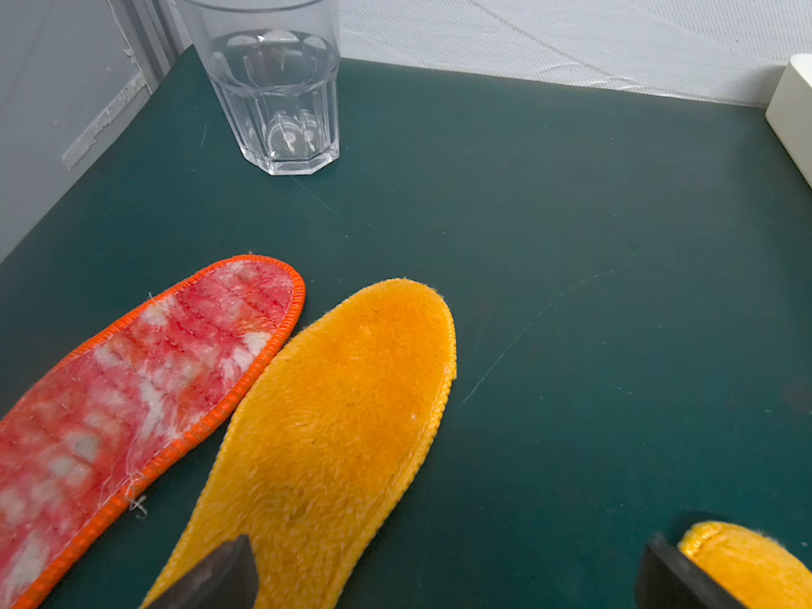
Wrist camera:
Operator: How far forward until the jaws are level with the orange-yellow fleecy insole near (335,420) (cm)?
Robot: Roughly 6.9 cm.
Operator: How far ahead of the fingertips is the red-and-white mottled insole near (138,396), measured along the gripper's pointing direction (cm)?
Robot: Roughly 7.4 cm.
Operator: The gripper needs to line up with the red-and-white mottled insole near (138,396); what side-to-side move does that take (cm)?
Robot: Left 12.6 cm.
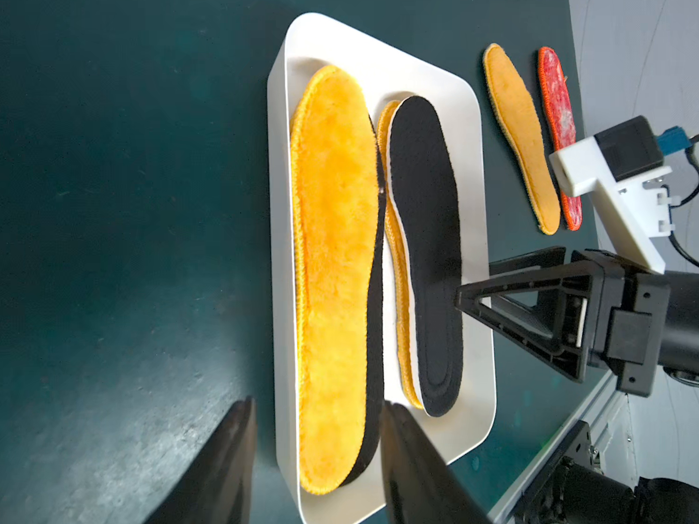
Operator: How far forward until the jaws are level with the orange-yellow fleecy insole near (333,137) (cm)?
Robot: Roughly 13.5 cm.
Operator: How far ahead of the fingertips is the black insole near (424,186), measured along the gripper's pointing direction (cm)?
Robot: Roughly 17.6 cm.
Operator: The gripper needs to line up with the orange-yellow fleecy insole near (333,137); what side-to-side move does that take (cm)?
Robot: Right 0.7 cm.
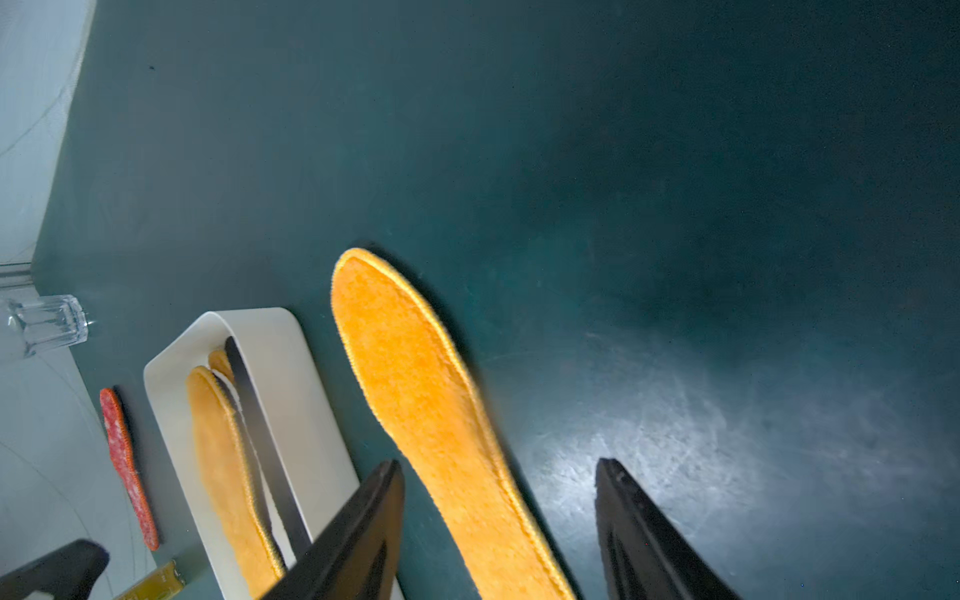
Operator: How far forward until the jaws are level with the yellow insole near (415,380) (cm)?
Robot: Roughly 7.8 cm.
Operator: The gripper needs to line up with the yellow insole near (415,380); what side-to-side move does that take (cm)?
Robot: Left 3.9 cm.
